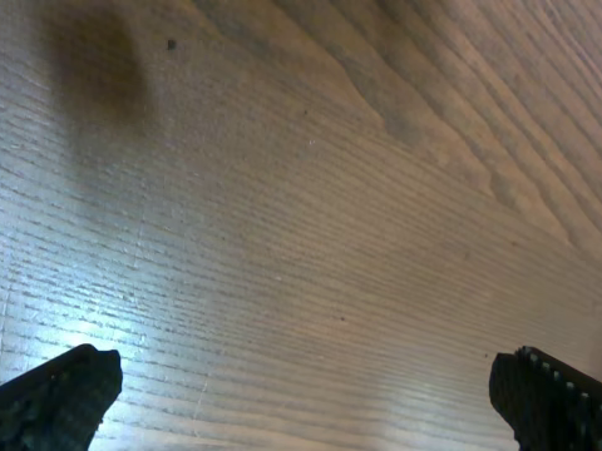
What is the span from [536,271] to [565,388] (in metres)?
0.223

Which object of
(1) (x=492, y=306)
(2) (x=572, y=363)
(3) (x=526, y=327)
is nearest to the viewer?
(1) (x=492, y=306)

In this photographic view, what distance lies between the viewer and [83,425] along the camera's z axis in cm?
8.8

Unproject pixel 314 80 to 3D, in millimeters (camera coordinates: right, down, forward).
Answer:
(5, -59, 166)

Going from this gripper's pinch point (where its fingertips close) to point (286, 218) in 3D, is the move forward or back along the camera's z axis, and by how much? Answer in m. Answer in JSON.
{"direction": "forward", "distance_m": 0.088}

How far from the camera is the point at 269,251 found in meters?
0.185

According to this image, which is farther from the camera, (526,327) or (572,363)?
(572,363)

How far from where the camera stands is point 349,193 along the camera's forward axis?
0.191m

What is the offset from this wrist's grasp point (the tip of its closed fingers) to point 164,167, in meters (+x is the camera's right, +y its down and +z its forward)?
(-0.052, -0.056, 0.060)

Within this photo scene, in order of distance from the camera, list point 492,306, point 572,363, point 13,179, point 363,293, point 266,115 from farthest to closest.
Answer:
point 572,363
point 492,306
point 363,293
point 266,115
point 13,179

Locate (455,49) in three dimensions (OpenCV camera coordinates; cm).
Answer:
(7.2, -8.2, 18.7)

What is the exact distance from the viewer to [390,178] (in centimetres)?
19.8

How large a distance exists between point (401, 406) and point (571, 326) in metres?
0.159

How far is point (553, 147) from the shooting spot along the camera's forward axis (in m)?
0.235

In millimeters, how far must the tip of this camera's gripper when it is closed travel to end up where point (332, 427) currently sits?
173

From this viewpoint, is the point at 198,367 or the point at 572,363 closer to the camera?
the point at 198,367

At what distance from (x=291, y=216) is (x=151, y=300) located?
7.0 cm

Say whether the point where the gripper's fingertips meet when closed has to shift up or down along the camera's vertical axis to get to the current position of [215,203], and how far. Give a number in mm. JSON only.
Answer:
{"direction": "up", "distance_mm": 43}

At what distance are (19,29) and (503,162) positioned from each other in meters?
0.223

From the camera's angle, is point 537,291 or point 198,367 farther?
point 537,291

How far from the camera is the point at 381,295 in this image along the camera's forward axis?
0.222 m

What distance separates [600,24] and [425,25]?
118mm

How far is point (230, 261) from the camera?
0.588ft

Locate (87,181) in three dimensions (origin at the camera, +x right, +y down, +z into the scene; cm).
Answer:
(-7.7, -1.6, 14.6)

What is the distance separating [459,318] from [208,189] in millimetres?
180

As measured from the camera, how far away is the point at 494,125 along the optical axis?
212 millimetres

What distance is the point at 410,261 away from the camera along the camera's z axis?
221 millimetres
